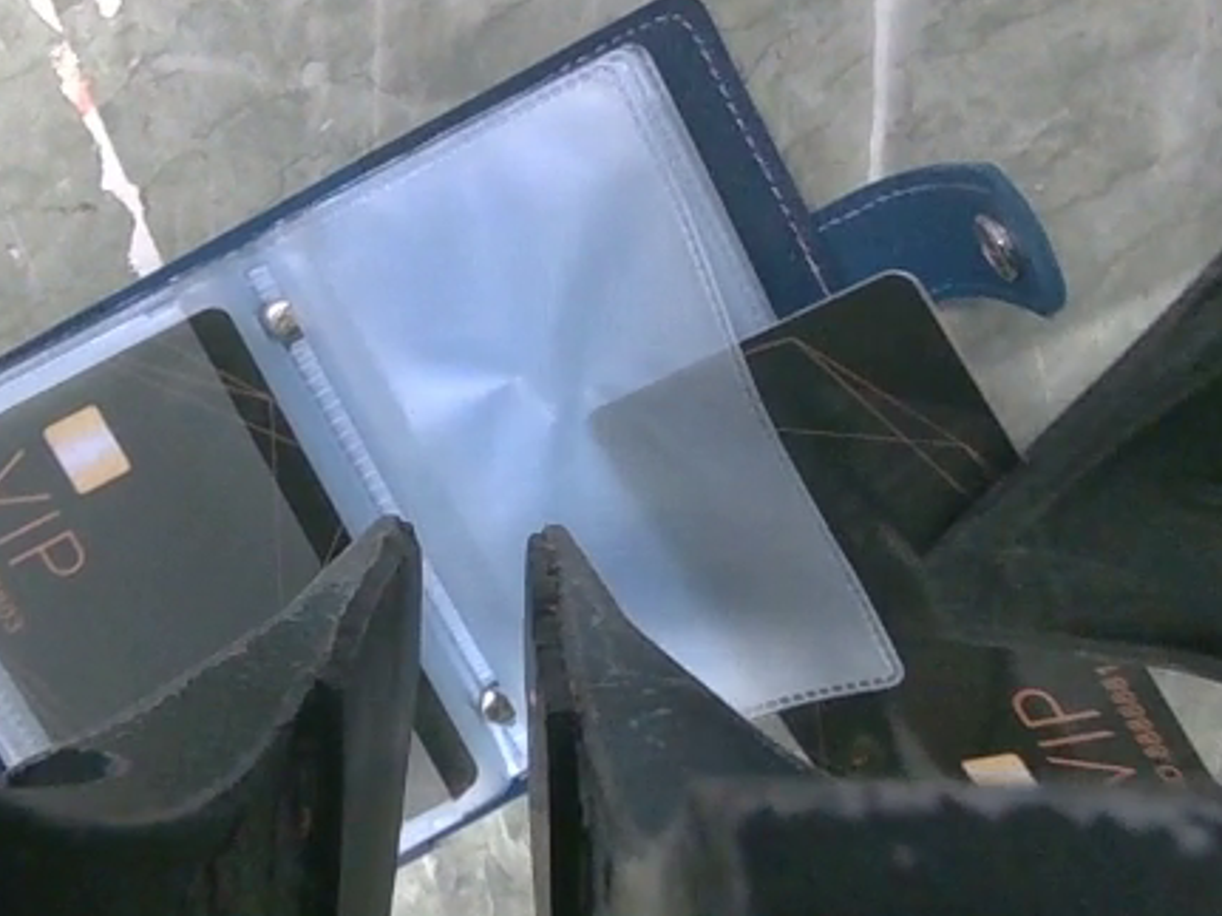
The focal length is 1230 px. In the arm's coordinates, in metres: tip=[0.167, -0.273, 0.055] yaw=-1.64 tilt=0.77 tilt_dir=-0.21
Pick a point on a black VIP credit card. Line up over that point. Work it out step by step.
Black VIP credit card: pixel (129, 520)
Where the gripper would land: (448, 480)
Offset right in the picture ≈ -0.048 m
Offset up in the picture ≈ -0.004 m
Picture right, in the arm's axes = (cos(yaw), sin(yaw)) = (cos(-1.64), sin(-1.64)) = (-0.069, -0.998)
Picture up, in the arm's axes = (-sin(yaw), cos(yaw)) = (0.998, -0.069)
Move = offset right · picture right + offset up · picture up = -0.048 · (-0.069, -0.998) + (-0.004) · (0.998, -0.069) = (-0.001, 0.048) m
Goal = tip + move = (0.167, -0.273) + (-0.001, 0.048) = (0.166, -0.225) m
Length of the move = √((-0.001)² + 0.048²) = 0.048 m
Lined up to begin with (within 0.02 m)? 0.048 ≥ 0.02, so no
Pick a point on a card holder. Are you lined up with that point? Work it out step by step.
Card holder: pixel (562, 248)
Where the gripper would land: (448, 480)
Offset right in the picture ≈ 0.017 m
Offset up in the picture ≈ 0.035 m
Picture right, in the arm's axes = (cos(yaw), sin(yaw)) = (cos(-1.64), sin(-1.64)) = (-0.069, -0.998)
Picture up, in the arm's axes = (-sin(yaw), cos(yaw)) = (0.998, -0.069)
Move = offset right · picture right + offset up · picture up = 0.017 · (-0.069, -0.998) + 0.035 · (0.998, -0.069) = (0.034, -0.019) m
Goal = tip + move = (0.167, -0.273) + (0.034, -0.019) = (0.201, -0.292) m
Length of the move = √(0.034² + (-0.019)²) = 0.039 m
Lined up (within 0.02 m)? 0.039 ≥ 0.02, so no
